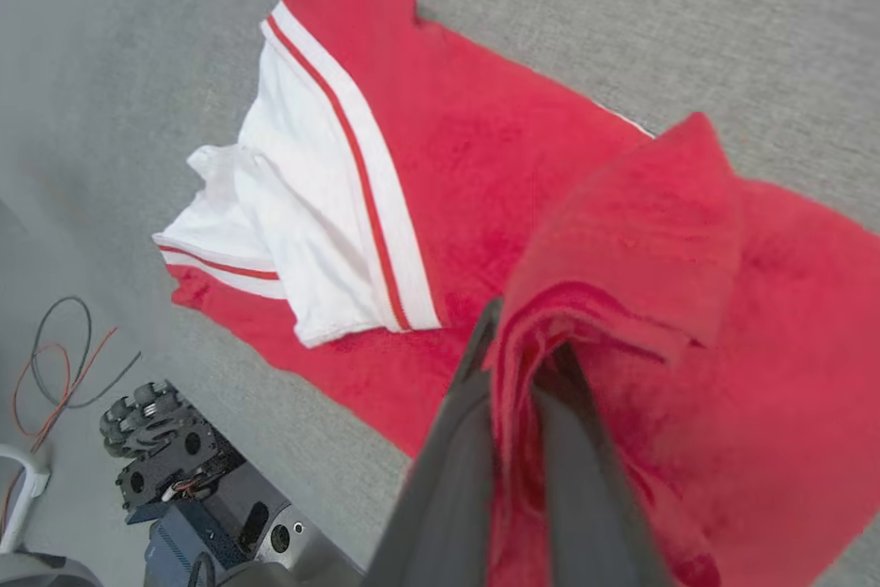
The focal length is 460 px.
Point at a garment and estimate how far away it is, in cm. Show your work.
Pixel: (429, 186)
Opposite edges: (239, 141), (865, 524)
Size in pixels = √((865 − 239)² + (524 − 141)²) = 734 px
True size ≈ 28.0 cm
Depth = focal length × true size ÷ size in pixels = 460 × 28.0 ÷ 734 = 17.5 cm
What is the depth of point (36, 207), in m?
0.344
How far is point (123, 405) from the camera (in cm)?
52.4
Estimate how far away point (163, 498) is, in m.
0.546
